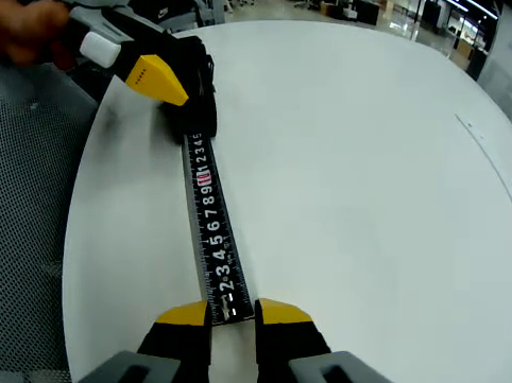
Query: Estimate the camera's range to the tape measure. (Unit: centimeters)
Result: 12.6 centimeters.
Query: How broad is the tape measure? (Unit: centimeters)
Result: 2.5 centimeters.
